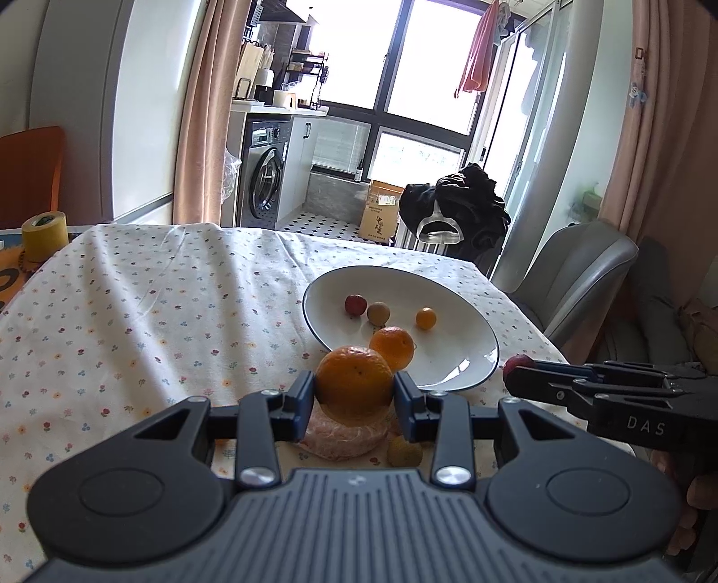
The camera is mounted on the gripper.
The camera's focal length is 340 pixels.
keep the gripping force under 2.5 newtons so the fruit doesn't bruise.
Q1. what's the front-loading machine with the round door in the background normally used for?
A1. washing clothes

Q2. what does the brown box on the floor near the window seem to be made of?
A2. cardboard

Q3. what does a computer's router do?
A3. passes data between networks

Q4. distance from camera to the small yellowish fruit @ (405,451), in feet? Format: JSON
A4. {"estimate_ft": 0.7}

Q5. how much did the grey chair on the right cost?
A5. can't tell from the photo

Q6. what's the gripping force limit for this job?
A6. 2.5 newtons

